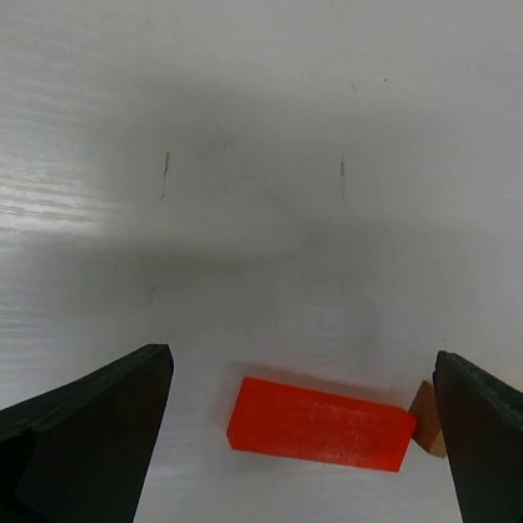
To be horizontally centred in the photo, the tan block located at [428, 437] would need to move left.
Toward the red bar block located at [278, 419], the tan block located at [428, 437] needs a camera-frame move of 6.1 centimetres to the left, 1.1 centimetres up and 1.8 centimetres back.
